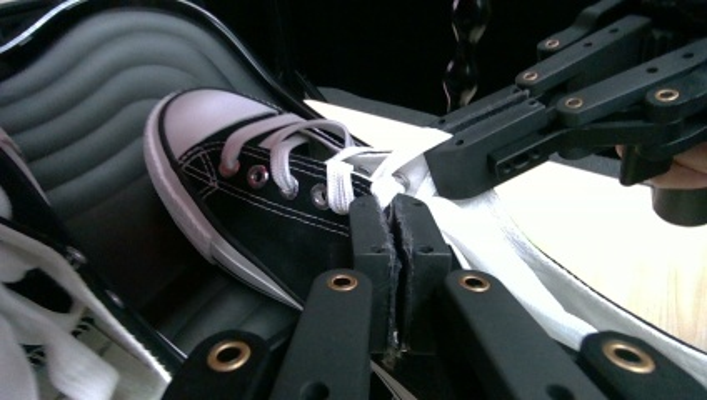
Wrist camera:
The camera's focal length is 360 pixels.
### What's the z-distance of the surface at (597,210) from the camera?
37.7 centimeters

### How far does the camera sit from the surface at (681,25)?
12.5 centimeters

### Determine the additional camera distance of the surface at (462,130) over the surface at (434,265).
5.1 centimeters

